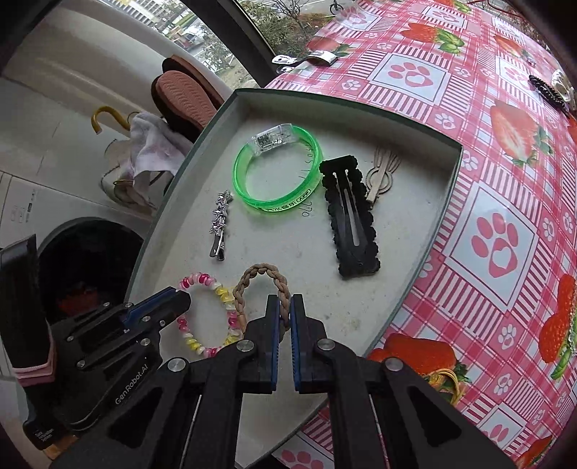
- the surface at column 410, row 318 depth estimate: 12.4 cm
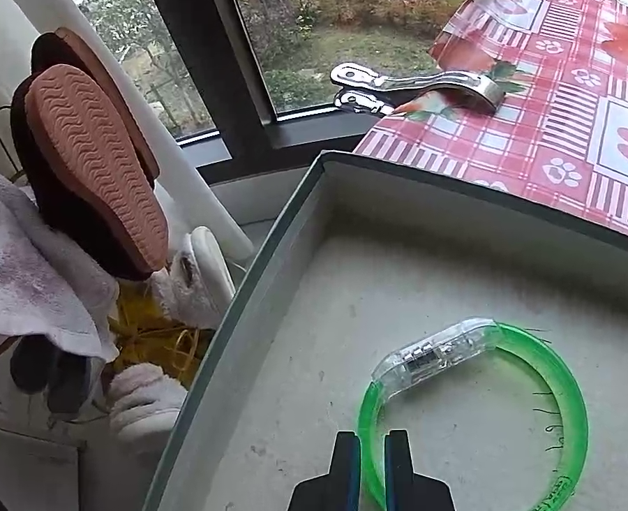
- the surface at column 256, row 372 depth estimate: 15.7 cm
